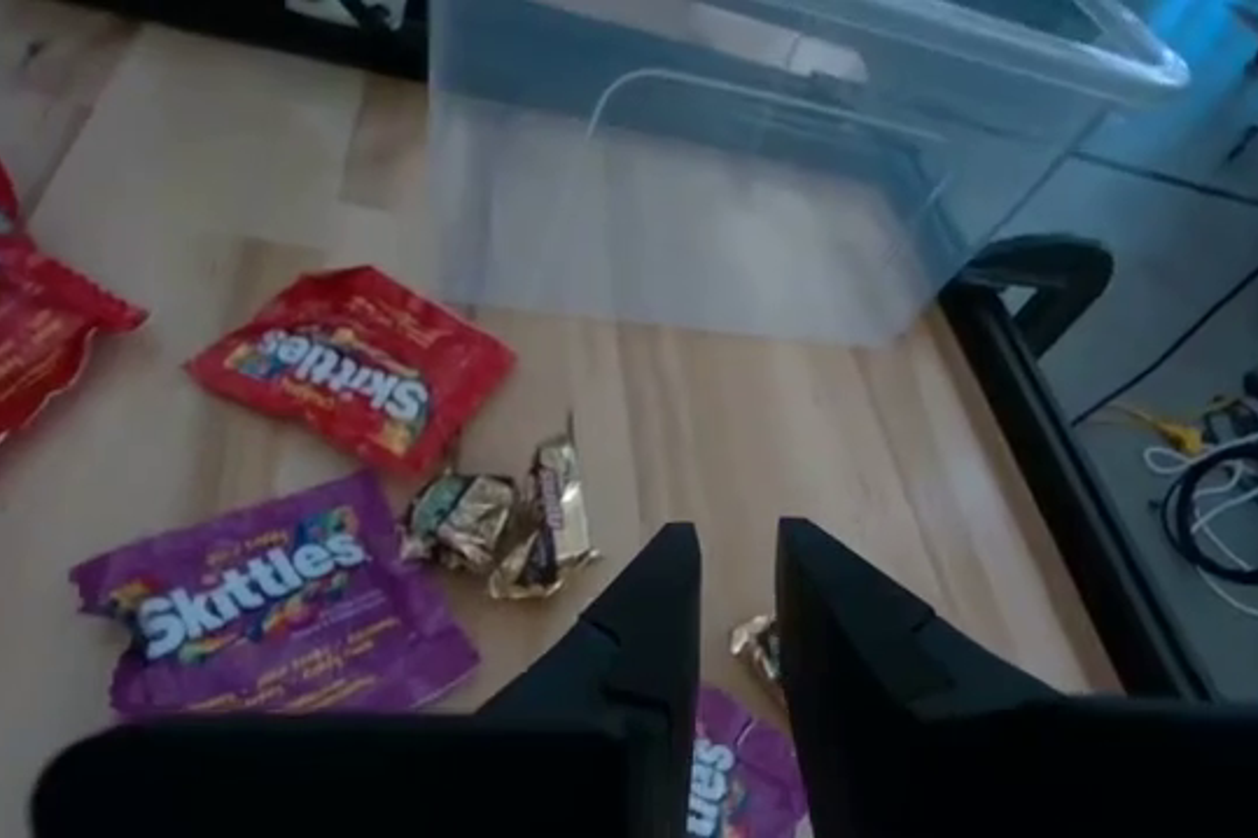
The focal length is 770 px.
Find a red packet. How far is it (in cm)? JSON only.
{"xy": [355, 360], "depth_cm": 24.7}
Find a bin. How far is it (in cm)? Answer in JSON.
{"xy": [729, 164], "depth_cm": 25.5}
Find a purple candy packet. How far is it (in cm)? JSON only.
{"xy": [745, 804], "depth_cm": 20.0}
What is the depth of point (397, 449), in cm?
23.6
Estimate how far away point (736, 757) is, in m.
0.207
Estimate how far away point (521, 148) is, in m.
0.240
